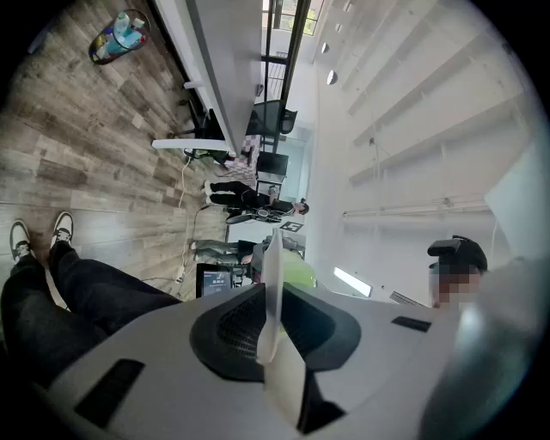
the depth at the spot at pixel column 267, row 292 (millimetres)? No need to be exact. 104 mm
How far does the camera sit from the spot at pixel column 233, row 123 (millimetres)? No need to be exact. 497 mm
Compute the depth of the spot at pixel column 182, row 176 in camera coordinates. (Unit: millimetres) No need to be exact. 1104 mm
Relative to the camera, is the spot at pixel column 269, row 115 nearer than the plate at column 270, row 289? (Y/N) N
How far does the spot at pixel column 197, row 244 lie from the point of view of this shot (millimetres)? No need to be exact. 1553 mm
